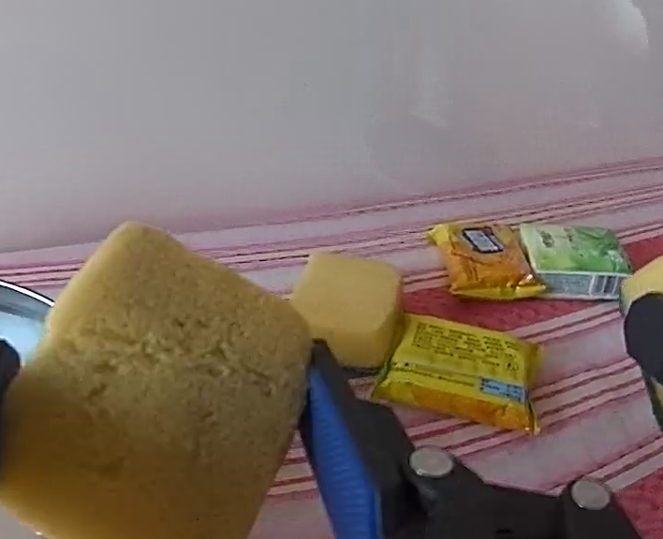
Under 0.1 metres from the camera, the spot at column 66, row 196? (yes/no) -> no
Under 0.2 metres from the camera, the spot at column 132, row 262? (yes/no) -> yes
Under 0.2 metres from the camera, the spot at column 165, row 273? (yes/no) -> yes
Under 0.2 metres from the camera, the spot at column 411, row 162? (yes/no) -> no
Under 0.14 metres from the camera, the spot at column 263, row 434? (yes/no) -> yes
Under 0.2 metres from the camera, the spot at column 313, row 166? (yes/no) -> no
If I'm looking through this camera, how far away is the spot at column 347, row 54, in meters? Reply in plain English. -> From where the picture was taken, the spot at column 347, row 54 is about 0.369 metres away.
The spot at column 313, row 166 and the spot at column 347, row 54: distance, in meters? Reply in plain English. -> The direct distance between the spot at column 313, row 166 and the spot at column 347, row 54 works out to 0.082 metres.
